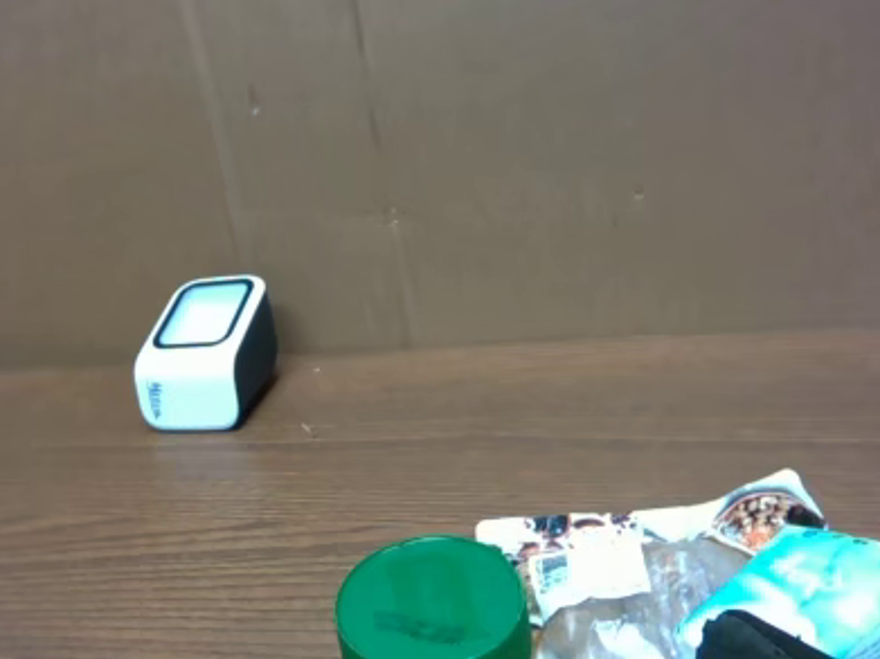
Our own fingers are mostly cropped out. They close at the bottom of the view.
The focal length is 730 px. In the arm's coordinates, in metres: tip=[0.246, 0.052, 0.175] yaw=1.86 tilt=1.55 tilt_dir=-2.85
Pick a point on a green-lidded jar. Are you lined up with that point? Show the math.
Green-lidded jar: pixel (433, 619)
Spot straight below the gripper: below the picture
Error right in the picture ~ 0.008 m
Error up in the picture ~ 0.109 m
Picture right, in the arm's axes = (cos(yaw), sin(yaw)) = (cos(1.86), sin(1.86)) = (-0.285, 0.958)
Picture up, in the arm's axes = (-sin(yaw), cos(yaw)) = (-0.958, -0.285)
Move = error right * picture right + error up * picture up = 0.008 * (-0.285, 0.958) + 0.109 * (-0.958, -0.285) = (-0.107, -0.023) m
New position = tip + move = (0.246, 0.052) + (-0.107, -0.023) = (0.139, 0.029) m
Length of the move = sqrt((-0.107)**2 + (-0.023)**2) = 0.109 m
Lined up (within 0.02 m)? 0.109 >= 0.02, so no
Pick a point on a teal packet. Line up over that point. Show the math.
Teal packet: pixel (838, 585)
Spot straight below the gripper: below the picture
Error right in the picture ~ 0.142 m
Error up in the picture ~ 0.114 m
Picture right, in the arm's axes = (cos(yaw), sin(yaw)) = (cos(1.86), sin(1.86)) = (-0.285, 0.958)
Picture up, in the arm's axes = (-sin(yaw), cos(yaw)) = (-0.958, -0.285)
Move = error right * picture right + error up * picture up = 0.142 * (-0.285, 0.958) + 0.114 * (-0.958, -0.285) = (-0.150, 0.104) m
New position = tip + move = (0.246, 0.052) + (-0.150, 0.104) = (0.096, 0.156) m
Length of the move = sqrt((-0.150)**2 + 0.104**2) = 0.183 m
Lined up already (within 0.02 m)? 0.183 >= 0.02, so no
